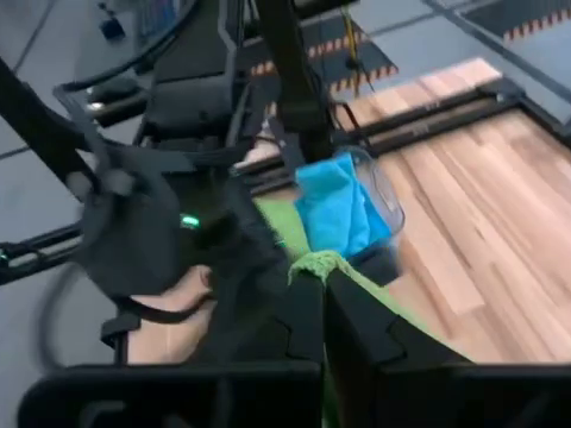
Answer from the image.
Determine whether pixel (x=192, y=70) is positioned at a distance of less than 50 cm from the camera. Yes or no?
yes
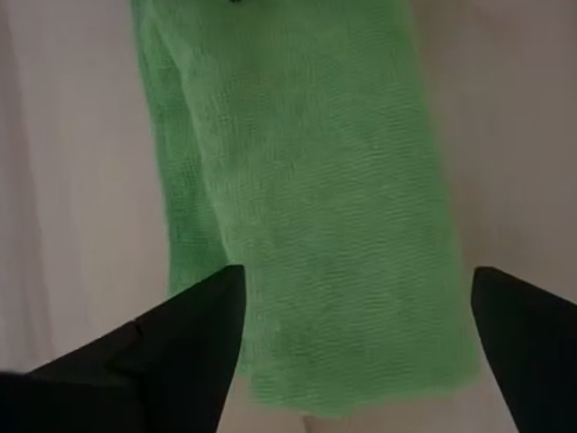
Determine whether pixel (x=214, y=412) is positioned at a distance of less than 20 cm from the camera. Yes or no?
yes
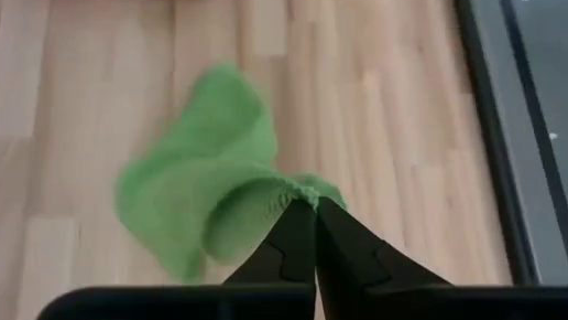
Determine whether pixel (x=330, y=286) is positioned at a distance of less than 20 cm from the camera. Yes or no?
yes
